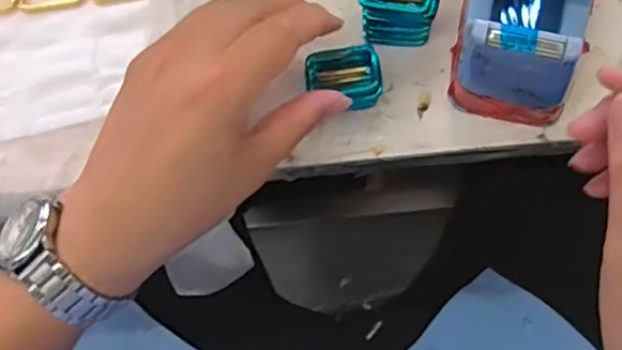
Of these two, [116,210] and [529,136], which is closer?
[116,210]

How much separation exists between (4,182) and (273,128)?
19.9 centimetres

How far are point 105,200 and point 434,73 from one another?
0.205 m

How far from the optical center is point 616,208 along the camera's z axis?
0.239 m

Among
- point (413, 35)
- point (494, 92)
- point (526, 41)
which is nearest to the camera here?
point (526, 41)

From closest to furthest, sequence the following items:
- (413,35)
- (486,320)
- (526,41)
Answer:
(526,41)
(413,35)
(486,320)

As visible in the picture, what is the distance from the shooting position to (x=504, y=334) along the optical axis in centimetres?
46.4

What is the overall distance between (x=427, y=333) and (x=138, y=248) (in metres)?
0.257

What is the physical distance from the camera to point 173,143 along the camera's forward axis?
0.293m

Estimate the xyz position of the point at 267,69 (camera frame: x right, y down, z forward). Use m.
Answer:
(-0.019, -0.052, 0.307)

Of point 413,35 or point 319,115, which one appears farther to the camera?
point 413,35

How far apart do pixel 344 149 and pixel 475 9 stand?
4.74 inches

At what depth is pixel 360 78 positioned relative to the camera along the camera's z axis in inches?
14.58

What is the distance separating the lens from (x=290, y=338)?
51.5 cm

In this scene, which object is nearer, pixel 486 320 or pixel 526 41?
pixel 526 41

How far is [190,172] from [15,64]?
0.685 ft

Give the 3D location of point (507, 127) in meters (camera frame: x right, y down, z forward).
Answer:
(0.127, -0.030, 0.375)

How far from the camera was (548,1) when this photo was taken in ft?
1.095

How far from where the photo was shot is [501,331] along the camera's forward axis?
1.529 feet

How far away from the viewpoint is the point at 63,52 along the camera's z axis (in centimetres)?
43.7

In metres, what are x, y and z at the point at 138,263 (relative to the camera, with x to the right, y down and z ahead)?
(-0.080, 0.042, 0.322)

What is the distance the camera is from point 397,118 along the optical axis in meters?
0.391

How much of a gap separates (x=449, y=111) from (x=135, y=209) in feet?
0.632
